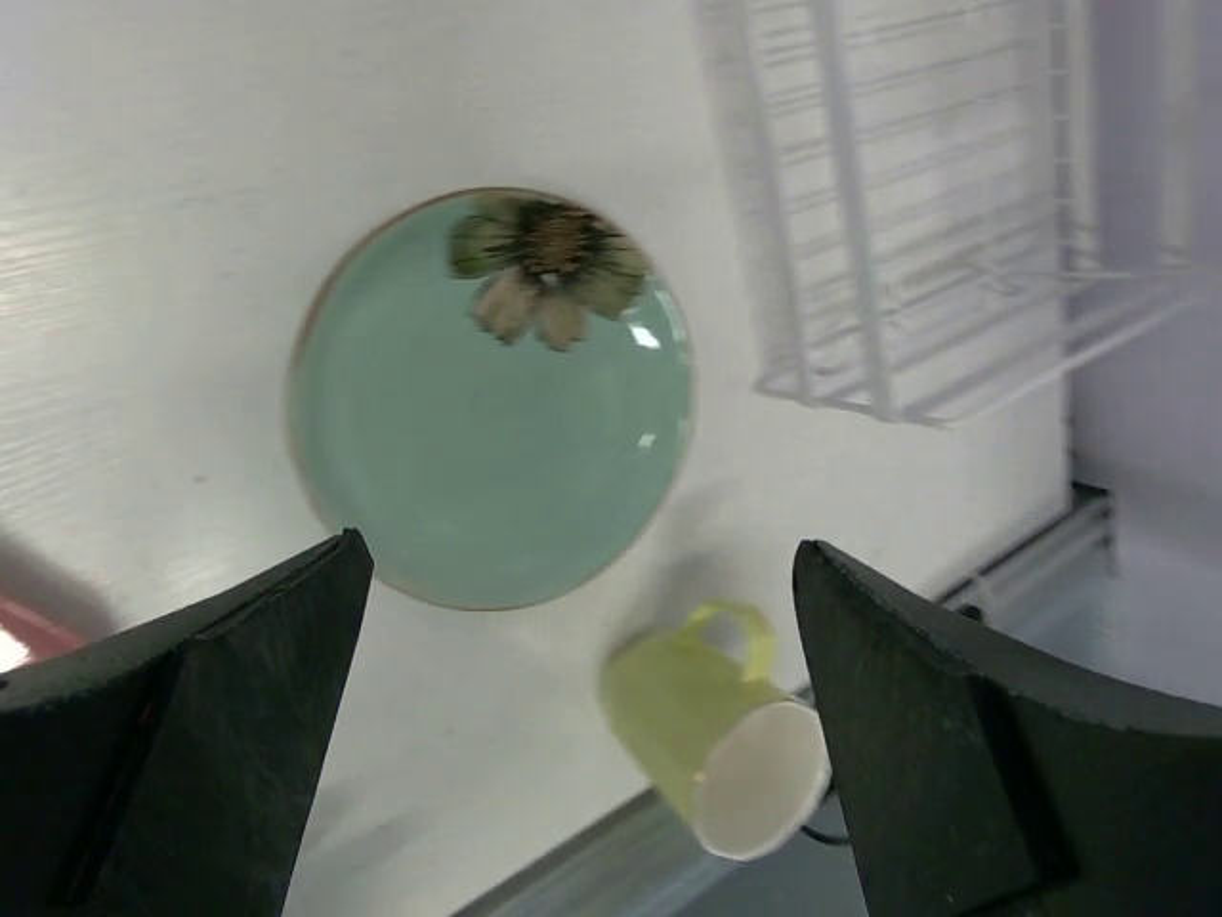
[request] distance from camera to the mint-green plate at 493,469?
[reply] 37.5 centimeters
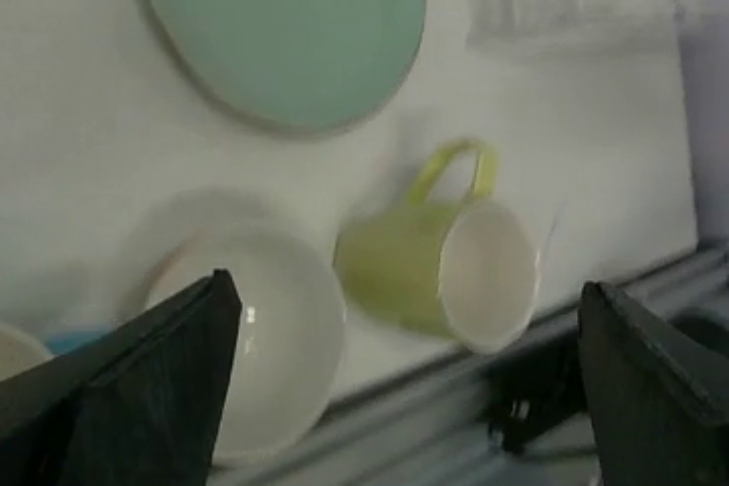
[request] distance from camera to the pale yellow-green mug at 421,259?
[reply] 42.9 centimeters
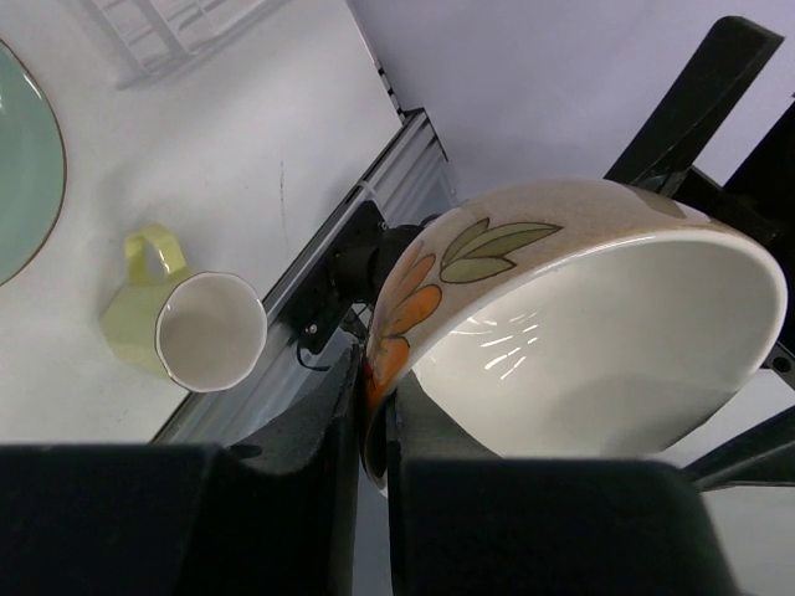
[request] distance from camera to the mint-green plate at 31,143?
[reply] 32.8 centimeters
